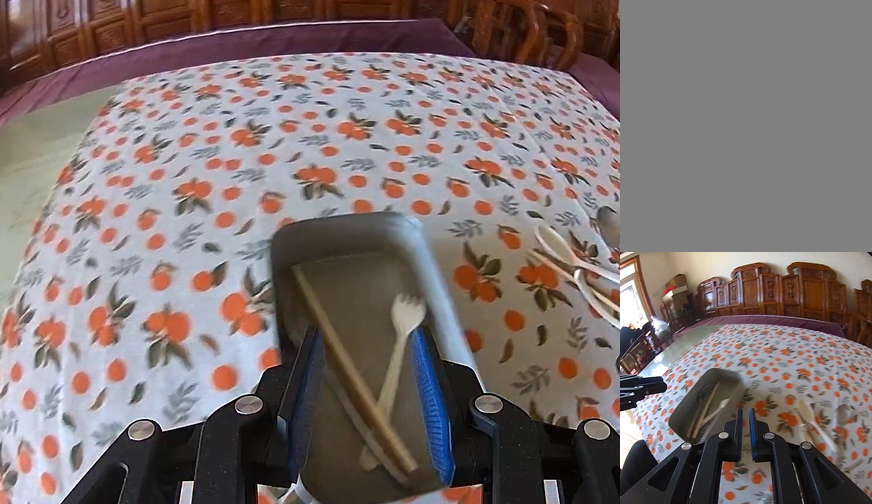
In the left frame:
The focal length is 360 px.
Question: Estimate how far the surface at (607, 242) lies from the pale plastic fork at (400, 346) in the physical scene.
A: 0.787m
B: 0.296m
C: 0.482m
D: 0.181m
Answer: B

Question: I need the actual distance from the metal tray at (432, 269) to the surface at (388, 38), not the on-screen one.
A: 4.182m
B: 0.952m
C: 1.559m
D: 2.553m
Answer: B

Question: In this picture, how far from the camera is the surface at (195, 289)?
A: 0.316m
B: 0.961m
C: 0.551m
Answer: A

Question: How far back from the lens is the metal tray at (432, 269)?
A: 0.130m
B: 0.261m
C: 0.065m
Answer: B

Question: Which is at less depth: the surface at (195, 212) or the pale plastic fork at (400, 346)?
A: the surface at (195, 212)
B: the pale plastic fork at (400, 346)
Answer: B

Question: How far away from the viewer does the surface at (306, 295) sit?
A: 1.265m
B: 0.784m
C: 0.485m
D: 0.301m
Answer: D

